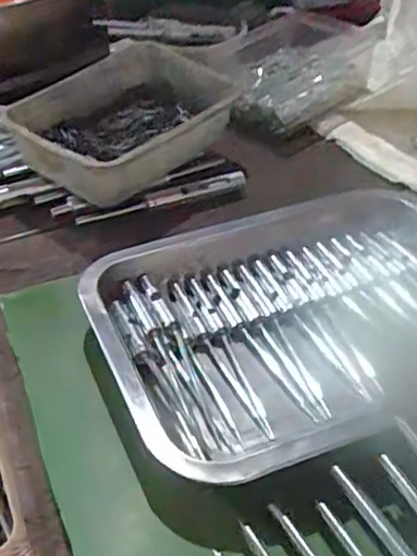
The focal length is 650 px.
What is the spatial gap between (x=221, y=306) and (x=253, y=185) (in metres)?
0.169

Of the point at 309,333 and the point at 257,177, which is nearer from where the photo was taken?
the point at 309,333

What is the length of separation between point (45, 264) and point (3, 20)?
281 millimetres

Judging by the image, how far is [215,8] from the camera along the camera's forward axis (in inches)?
31.27

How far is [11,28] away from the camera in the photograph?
0.649 meters

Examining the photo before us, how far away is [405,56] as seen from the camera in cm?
67.8

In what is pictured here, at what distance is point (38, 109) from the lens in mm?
557

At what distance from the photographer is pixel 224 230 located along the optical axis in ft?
1.512

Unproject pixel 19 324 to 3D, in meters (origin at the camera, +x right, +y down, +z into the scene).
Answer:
(-0.134, 0.033, 0.451)

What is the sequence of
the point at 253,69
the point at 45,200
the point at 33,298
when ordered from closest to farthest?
the point at 33,298 → the point at 45,200 → the point at 253,69

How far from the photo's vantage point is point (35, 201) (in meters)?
0.528

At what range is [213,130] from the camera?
55.2 centimetres

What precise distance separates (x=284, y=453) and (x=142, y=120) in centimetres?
37.4

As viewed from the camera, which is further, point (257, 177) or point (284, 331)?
point (257, 177)

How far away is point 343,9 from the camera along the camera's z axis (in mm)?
861

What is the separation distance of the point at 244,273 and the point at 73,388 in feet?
0.494

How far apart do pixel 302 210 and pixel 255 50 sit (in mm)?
278

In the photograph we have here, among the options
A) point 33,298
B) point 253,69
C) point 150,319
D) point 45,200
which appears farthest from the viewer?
point 253,69

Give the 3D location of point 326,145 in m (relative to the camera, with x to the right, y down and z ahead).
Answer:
(0.108, -0.122, 0.615)

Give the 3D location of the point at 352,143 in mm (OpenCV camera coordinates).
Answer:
(131, -123, 613)

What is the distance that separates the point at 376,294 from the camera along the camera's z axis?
0.451 m

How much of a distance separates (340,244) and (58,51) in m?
0.414

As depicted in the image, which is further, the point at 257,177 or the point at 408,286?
the point at 257,177
